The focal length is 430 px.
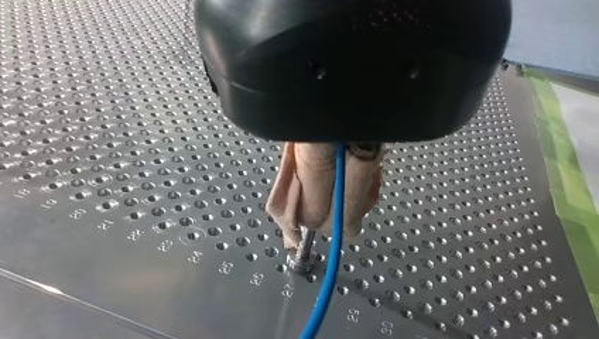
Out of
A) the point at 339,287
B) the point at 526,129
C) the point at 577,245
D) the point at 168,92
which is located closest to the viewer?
the point at 339,287

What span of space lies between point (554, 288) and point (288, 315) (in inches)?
7.55

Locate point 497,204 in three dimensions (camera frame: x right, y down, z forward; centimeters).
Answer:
(16.8, 1.8, 37.3)

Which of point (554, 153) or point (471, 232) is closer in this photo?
point (471, 232)

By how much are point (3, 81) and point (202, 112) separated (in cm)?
17.2

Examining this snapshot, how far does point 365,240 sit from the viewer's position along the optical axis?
0.301 metres

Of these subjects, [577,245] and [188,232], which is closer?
[188,232]

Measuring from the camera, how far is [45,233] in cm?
25.0

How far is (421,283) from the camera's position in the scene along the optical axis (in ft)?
0.922

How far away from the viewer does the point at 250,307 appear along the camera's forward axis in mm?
237

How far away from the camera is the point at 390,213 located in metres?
0.331

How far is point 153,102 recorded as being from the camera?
39.9 centimetres

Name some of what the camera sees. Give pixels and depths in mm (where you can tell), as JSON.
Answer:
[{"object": "small metal stud", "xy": [304, 259], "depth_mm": 264}, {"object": "blue cable", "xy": [338, 213]}]

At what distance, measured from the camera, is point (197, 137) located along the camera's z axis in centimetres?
36.5

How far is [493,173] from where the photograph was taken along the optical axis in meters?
0.420

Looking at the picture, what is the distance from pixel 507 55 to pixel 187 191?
0.689m

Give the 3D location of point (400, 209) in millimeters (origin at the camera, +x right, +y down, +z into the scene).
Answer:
(76, 21, 338)

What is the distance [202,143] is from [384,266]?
0.181m
